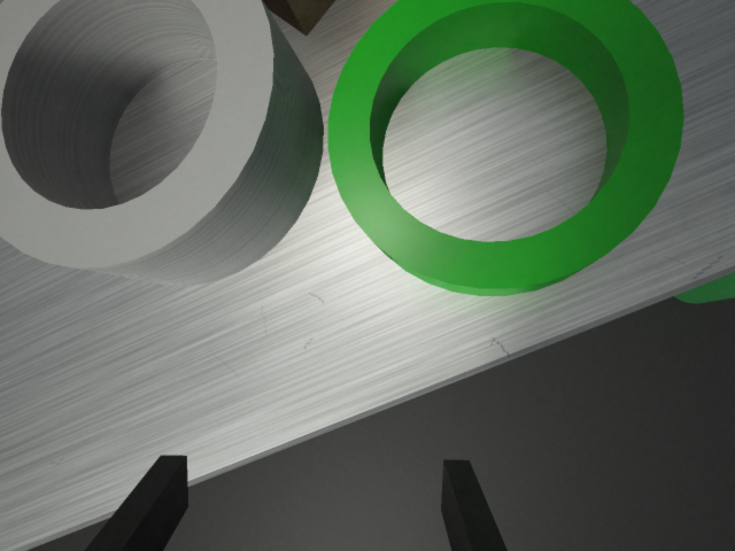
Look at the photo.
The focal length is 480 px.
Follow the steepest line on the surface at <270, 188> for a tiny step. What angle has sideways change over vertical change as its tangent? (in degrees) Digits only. 0
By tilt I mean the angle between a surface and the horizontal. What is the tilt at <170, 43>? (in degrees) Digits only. 90
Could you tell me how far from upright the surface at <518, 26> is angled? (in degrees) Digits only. 0
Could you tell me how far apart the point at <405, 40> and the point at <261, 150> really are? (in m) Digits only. 0.06
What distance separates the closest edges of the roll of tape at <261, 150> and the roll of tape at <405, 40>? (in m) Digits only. 0.01
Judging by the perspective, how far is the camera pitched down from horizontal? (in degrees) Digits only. 76
